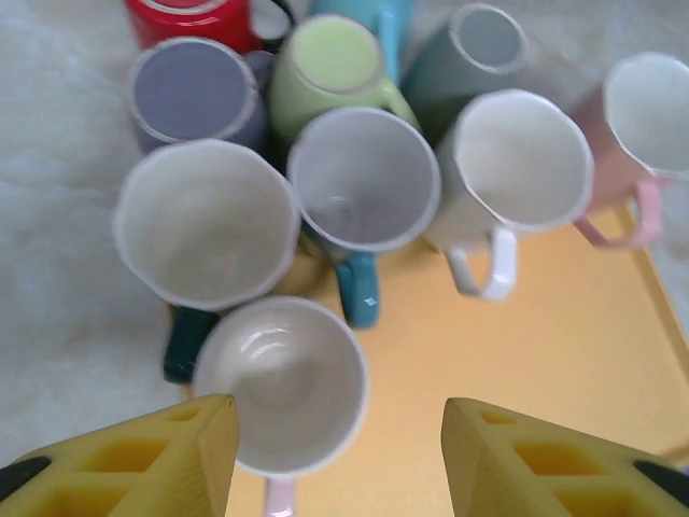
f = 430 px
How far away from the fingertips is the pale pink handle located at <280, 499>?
13.6 cm

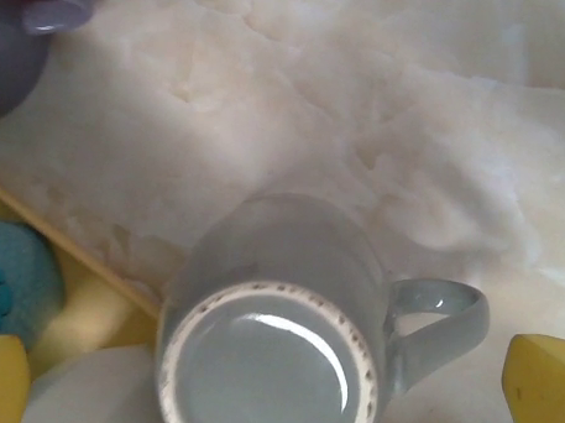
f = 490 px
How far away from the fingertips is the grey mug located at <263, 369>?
2.4 cm

